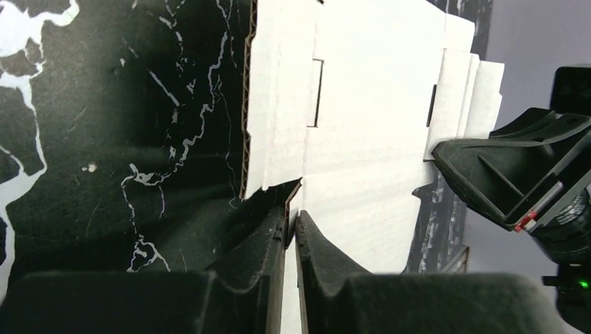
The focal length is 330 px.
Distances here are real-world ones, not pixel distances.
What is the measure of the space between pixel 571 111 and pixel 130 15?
0.344 metres

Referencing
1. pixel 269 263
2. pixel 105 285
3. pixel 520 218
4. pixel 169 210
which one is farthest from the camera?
pixel 520 218

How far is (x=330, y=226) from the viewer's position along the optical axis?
0.621ft

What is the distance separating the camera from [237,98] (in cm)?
16.5

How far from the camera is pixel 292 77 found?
14.5 cm

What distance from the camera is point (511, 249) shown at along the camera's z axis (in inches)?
26.28

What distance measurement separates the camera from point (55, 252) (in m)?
0.109

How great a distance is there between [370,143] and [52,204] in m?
0.155

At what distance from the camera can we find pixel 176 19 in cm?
13.5

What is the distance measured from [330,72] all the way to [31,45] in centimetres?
11.4

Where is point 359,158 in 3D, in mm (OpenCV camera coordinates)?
(37, -5, 194)

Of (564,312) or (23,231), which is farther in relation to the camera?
(564,312)

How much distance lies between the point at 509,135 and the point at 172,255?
268mm

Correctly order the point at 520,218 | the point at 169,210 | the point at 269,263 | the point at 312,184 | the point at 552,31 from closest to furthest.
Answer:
the point at 269,263, the point at 169,210, the point at 312,184, the point at 520,218, the point at 552,31

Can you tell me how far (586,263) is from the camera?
302 millimetres

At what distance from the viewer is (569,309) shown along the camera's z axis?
1.008 ft

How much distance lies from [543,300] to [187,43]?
0.472ft

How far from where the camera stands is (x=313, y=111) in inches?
6.28

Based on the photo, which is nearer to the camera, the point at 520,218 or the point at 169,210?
the point at 169,210

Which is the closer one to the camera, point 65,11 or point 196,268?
point 65,11

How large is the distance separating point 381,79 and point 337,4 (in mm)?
54

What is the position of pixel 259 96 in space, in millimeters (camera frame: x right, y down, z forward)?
(-15, -28, 136)

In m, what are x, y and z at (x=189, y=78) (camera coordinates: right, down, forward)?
(-0.045, -0.037, 0.143)
